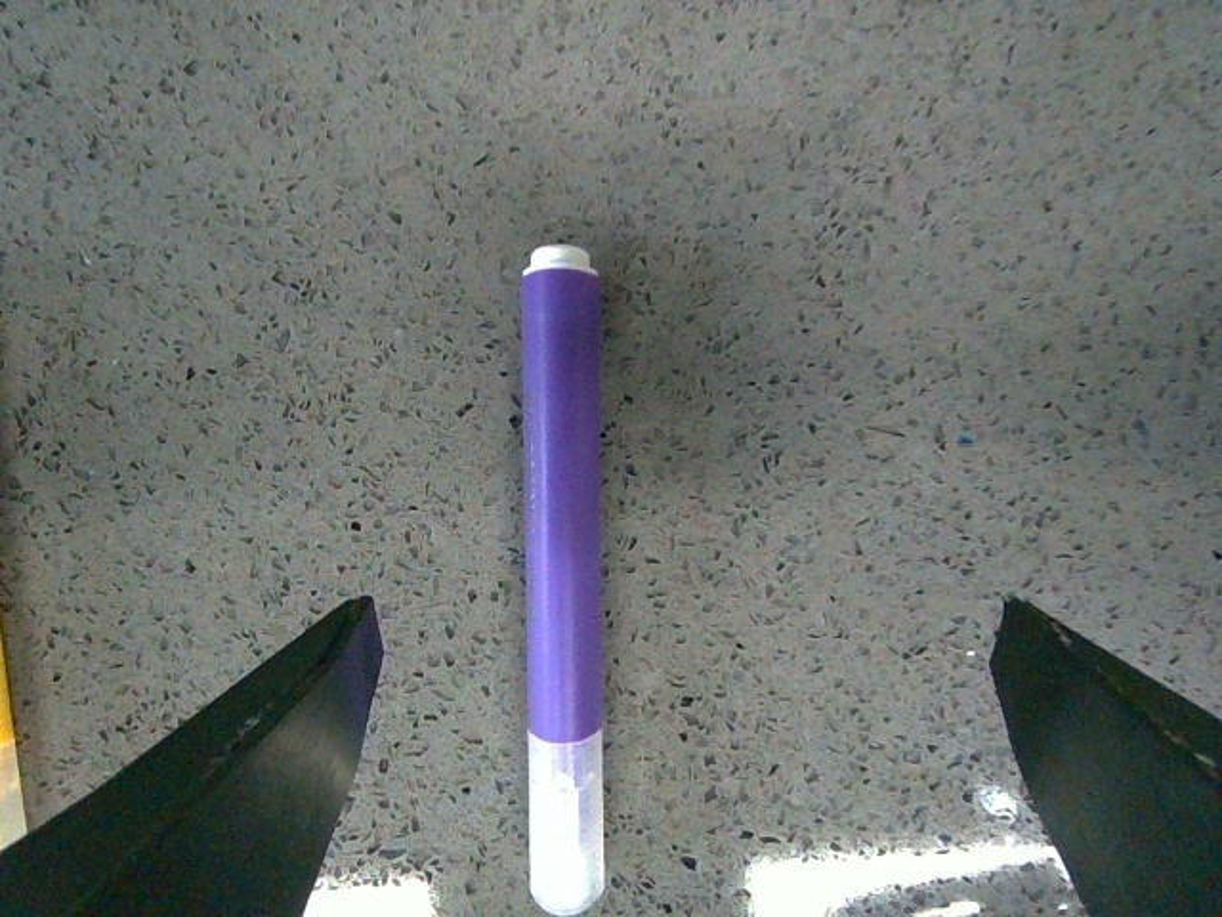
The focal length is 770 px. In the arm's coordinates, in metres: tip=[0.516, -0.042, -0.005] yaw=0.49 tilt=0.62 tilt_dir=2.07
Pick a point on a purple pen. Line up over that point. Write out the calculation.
Purple pen: at (562, 295)
Spot straight below the gripper: (649, 598)
Gap right in the image ≈ -0.019 m
Gap up in the image ≈ 0.059 m
Image right, in the arm's axes = (cos(yaw), sin(yaw)) = (cos(0.49), sin(0.49)) = (0.882, 0.471)
Image up, in the arm's axes = (-sin(yaw), cos(yaw)) = (-0.471, 0.882)
Move = gap right × image right + gap up × image up = -0.019 × (0.882, 0.471) + 0.059 × (-0.471, 0.882) = (-0.045, 0.043) m
New position = tip + move = (0.516, -0.042) + (-0.045, 0.043) = (0.471, 0.001) m
Distance to move = √((-0.045)² + 0.043²) = 0.062 m
Lined up already (within 0.02 m)? 0.062 ≥ 0.02, so no
